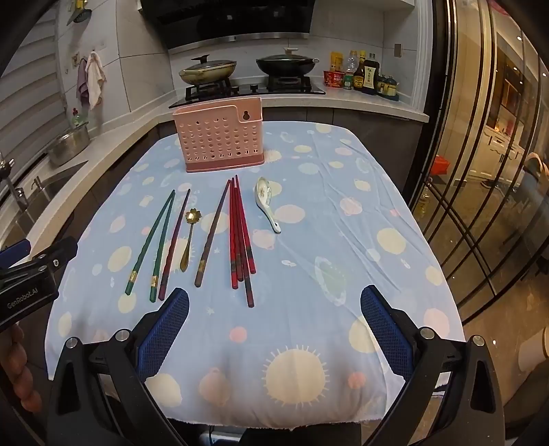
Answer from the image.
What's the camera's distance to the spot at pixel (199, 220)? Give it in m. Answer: Approximately 0.342 m.
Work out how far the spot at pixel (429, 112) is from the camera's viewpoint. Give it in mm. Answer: Depth: 766 mm.
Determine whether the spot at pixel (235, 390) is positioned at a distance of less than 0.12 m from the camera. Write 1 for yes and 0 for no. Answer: 0
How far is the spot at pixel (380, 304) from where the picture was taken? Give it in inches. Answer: The spot at pixel (380, 304) sits about 3.5 in away.
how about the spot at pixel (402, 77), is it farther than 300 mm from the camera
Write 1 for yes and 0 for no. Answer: 1
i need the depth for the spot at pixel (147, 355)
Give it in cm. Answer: The camera is 6.1 cm from the spot at pixel (147, 355).
